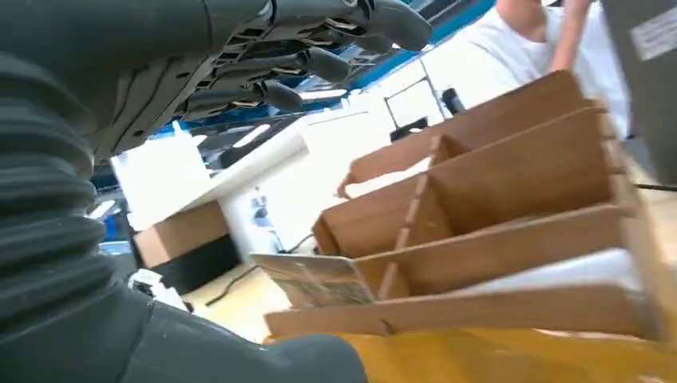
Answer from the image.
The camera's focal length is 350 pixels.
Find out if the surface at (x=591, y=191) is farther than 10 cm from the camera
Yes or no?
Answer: Yes
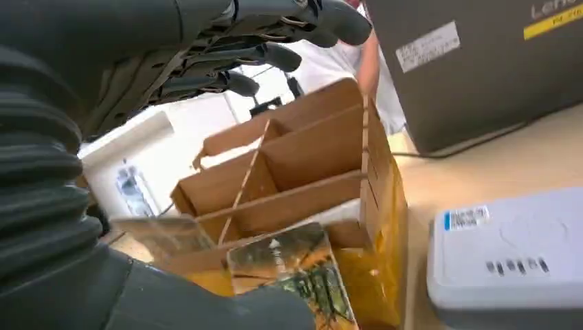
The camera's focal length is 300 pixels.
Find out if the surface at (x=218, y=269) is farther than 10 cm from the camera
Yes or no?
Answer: Yes
